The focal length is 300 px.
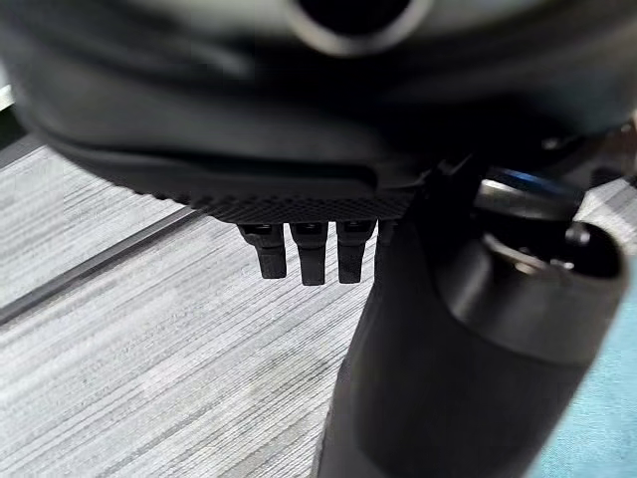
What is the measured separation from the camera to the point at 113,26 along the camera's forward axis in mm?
39

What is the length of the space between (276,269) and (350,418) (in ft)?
0.326

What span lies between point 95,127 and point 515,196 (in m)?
0.076

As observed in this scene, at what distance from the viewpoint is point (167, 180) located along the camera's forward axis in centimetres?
6.2

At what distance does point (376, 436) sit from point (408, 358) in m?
0.030

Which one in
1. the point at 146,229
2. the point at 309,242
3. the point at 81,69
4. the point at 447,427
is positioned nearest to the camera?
the point at 81,69

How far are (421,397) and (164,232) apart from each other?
58.4 centimetres

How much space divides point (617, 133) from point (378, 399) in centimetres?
7.5

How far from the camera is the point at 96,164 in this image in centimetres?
5.8

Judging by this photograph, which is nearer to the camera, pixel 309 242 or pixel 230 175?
pixel 230 175

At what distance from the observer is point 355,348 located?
93 millimetres

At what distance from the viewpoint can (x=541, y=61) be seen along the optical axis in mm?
44

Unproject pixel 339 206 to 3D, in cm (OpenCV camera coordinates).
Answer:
(0.2, -1.1, 7.9)

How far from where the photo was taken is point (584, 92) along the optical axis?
0.048m

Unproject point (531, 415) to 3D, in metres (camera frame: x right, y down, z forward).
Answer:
(0.041, 0.034, 0.062)

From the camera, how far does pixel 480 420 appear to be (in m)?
0.064

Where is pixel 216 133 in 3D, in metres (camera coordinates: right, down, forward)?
(-0.020, -0.020, 0.053)

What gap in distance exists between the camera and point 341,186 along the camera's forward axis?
6.5cm

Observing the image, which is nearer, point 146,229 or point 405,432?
point 405,432

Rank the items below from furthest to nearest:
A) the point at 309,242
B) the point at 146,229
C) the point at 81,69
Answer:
the point at 146,229, the point at 309,242, the point at 81,69

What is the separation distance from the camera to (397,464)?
0.266ft

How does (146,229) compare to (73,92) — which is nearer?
(73,92)

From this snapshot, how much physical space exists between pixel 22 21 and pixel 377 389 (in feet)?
0.307
